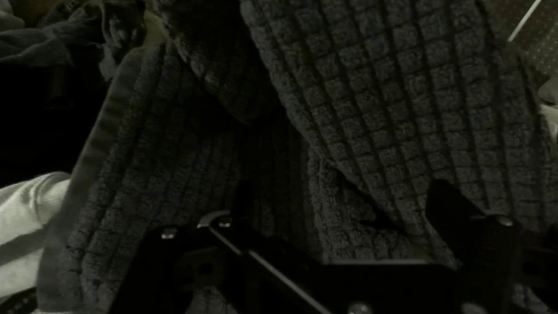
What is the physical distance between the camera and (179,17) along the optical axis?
0.205 meters

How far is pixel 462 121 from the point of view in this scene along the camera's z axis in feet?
0.544

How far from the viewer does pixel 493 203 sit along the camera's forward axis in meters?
0.180

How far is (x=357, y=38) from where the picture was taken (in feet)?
0.519

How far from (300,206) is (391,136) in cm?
8.2

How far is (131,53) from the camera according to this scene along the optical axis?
0.224 meters

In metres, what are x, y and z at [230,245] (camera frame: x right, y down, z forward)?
(-0.016, 0.028, 0.103)

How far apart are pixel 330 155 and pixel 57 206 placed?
0.525ft

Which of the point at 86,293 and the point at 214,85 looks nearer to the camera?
the point at 86,293

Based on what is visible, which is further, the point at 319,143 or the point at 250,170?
the point at 250,170

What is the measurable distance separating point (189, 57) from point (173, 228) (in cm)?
14.7

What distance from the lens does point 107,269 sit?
178mm

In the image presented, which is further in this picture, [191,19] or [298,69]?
[191,19]

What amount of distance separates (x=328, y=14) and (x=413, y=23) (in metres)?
0.040

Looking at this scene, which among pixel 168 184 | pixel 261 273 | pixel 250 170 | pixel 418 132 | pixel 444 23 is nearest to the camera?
pixel 261 273

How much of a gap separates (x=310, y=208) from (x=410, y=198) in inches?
2.56

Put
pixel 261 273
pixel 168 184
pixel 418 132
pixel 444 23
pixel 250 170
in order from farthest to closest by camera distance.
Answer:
pixel 250 170
pixel 168 184
pixel 418 132
pixel 444 23
pixel 261 273

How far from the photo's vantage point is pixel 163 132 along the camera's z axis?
213 millimetres

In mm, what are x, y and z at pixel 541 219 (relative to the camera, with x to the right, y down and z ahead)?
(139, 33, 171)

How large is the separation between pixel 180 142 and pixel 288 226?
0.095m

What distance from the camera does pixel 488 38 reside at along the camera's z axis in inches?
5.75

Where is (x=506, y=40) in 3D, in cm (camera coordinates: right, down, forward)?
(10.3, -5.3, 14.6)

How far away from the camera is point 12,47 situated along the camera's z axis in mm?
251
